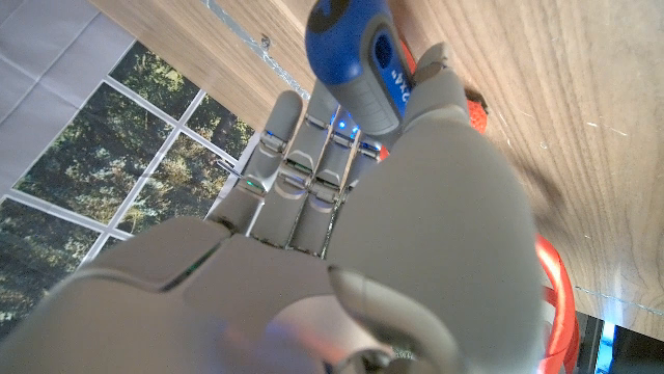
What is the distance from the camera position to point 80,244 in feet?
1.19

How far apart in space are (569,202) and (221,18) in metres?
0.40

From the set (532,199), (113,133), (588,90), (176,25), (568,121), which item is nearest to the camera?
(588,90)

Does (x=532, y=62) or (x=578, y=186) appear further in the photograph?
(x=578, y=186)

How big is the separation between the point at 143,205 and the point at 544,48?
1.777 feet

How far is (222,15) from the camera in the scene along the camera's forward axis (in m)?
0.24

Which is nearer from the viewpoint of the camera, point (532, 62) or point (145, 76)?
point (532, 62)

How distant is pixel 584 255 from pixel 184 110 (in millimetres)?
680

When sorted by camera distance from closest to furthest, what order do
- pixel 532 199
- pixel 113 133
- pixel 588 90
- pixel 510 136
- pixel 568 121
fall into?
pixel 588 90 < pixel 568 121 < pixel 510 136 < pixel 532 199 < pixel 113 133

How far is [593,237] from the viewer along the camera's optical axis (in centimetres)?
27.2

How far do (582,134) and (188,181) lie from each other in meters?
0.54

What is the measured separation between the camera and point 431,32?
157 mm

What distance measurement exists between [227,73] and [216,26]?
8.7 centimetres

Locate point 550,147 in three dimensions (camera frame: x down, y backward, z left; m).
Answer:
(-0.037, -0.191, -0.178)

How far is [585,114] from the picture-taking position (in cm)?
15.6

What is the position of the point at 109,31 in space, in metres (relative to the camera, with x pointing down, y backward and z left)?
(-0.244, -0.373, 0.366)

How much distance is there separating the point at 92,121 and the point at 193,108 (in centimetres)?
14.4

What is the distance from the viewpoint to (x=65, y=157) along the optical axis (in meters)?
0.35

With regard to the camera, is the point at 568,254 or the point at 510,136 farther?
the point at 568,254

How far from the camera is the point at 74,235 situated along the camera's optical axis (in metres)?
0.36

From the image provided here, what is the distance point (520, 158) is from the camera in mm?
219

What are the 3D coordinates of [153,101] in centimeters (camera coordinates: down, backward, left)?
(-15.4, -41.0, 32.5)

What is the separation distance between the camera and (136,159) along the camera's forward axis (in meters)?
0.40
